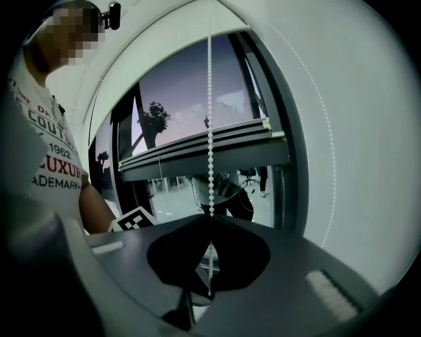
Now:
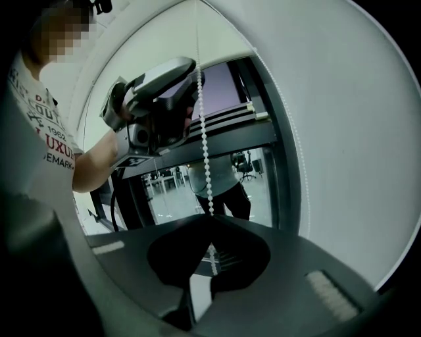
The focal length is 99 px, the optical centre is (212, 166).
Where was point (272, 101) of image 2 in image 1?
[292, 121]
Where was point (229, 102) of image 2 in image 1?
[244, 115]
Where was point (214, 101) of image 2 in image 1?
[227, 112]
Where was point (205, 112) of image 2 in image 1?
[215, 126]
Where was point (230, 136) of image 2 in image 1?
[242, 153]
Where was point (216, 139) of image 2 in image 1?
[227, 155]
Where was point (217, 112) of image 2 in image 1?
[230, 126]
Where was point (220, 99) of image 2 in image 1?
[233, 111]
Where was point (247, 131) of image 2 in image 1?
[261, 149]
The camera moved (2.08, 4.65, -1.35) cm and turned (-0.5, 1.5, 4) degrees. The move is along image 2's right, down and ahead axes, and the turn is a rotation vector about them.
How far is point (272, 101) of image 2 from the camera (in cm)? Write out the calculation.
Match in image 1: (292, 121)
Lens distortion: too large to triangulate
Depth ≈ 20.0 cm
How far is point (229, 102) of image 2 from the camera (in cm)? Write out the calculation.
Match in image 1: (244, 115)
Lens distortion: too large to triangulate
Depth ≈ 28.7 cm
